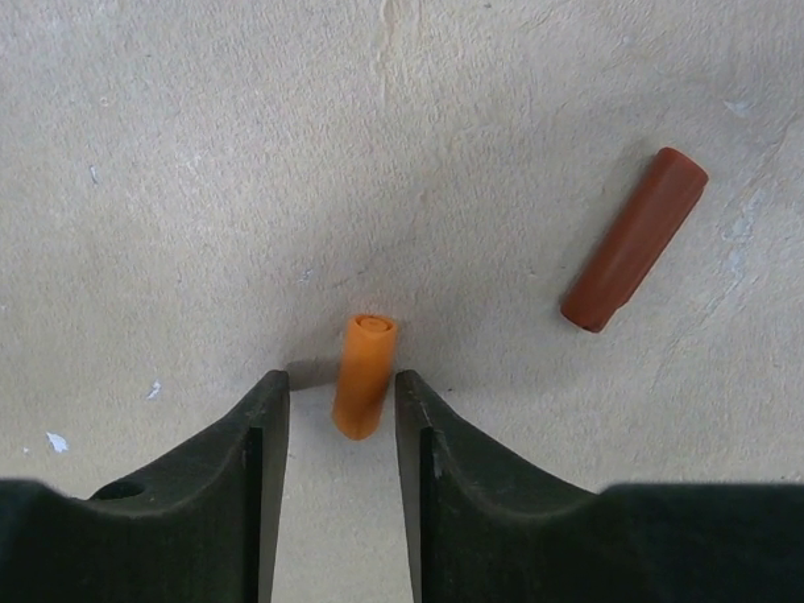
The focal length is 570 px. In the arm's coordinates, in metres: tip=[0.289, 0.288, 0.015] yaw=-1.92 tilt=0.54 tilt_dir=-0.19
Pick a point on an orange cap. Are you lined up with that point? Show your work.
Orange cap: pixel (371, 331)
Spot straight below the gripper: (342, 383)
Offset right in the picture ≈ 0.008 m
Offset up in the picture ≈ 0.017 m
Picture right, in the arm's axes = (cos(yaw), sin(yaw)) = (cos(-1.92), sin(-1.92)) = (-0.342, -0.940)
Picture up, in the arm's axes = (-sin(yaw), cos(yaw)) = (0.940, -0.342)
Move = offset right · picture right + offset up · picture up = 0.008 · (-0.342, -0.940) + 0.017 · (0.940, -0.342) = (0.013, -0.013) m
Goal = tip + move = (0.289, 0.288) + (0.013, -0.013) = (0.302, 0.275) m
Distance to move = √(0.013² + (-0.013)²) = 0.018 m
Lined up (within 0.02 m)? 0.018 < 0.02, so yes
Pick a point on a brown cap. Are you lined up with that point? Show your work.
Brown cap: pixel (668, 190)
Spot straight below the gripper: (342, 383)
Offset right in the picture ≈ 0.071 m
Offset up in the picture ≈ 0.051 m
Picture right, in the arm's axes = (cos(yaw), sin(yaw)) = (cos(-1.92), sin(-1.92)) = (-0.342, -0.940)
Picture up, in the arm's axes = (-sin(yaw), cos(yaw)) = (0.940, -0.342)
Move = offset right · picture right + offset up · picture up = 0.071 · (-0.342, -0.940) + 0.051 · (0.940, -0.342) = (0.024, -0.084) m
Goal = tip + move = (0.289, 0.288) + (0.024, -0.084) = (0.313, 0.204) m
Distance to move = √(0.024² + (-0.084)²) = 0.087 m
Lined up (within 0.02 m)? 0.087 ≥ 0.02, so no
